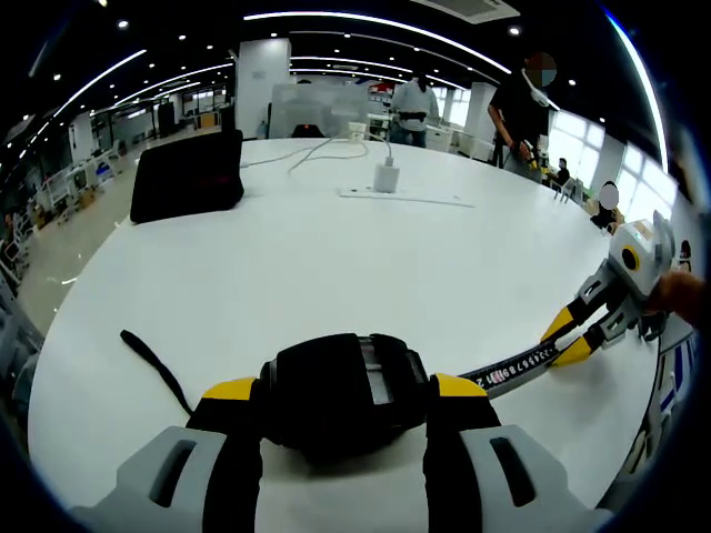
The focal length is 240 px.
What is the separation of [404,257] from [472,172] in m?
0.722

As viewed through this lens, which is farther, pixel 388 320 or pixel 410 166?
pixel 410 166

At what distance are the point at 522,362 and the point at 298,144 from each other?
2.880 feet

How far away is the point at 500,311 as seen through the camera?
9.18 inches

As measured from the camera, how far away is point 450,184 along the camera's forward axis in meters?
0.564

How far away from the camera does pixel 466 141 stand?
178.38 inches

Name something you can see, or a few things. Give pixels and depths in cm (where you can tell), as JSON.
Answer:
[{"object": "black rounded case", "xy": [346, 393], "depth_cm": 8.0}, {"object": "thin black strap", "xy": [157, 368]}]

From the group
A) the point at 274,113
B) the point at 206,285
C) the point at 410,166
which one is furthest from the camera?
the point at 274,113

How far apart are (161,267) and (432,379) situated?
32.3 cm

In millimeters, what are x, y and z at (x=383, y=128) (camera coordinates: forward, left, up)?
(3000, -502, 2116)

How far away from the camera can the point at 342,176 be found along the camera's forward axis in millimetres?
503

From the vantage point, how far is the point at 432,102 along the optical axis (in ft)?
7.351

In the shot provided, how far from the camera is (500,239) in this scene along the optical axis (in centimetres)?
37.0

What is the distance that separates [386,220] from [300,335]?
23.5cm

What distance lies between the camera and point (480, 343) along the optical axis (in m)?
0.199

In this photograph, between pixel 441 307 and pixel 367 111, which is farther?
pixel 367 111

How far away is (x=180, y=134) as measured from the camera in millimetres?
3485

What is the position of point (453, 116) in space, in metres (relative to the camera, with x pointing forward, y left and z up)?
(4.982, -2.868, 4.277)
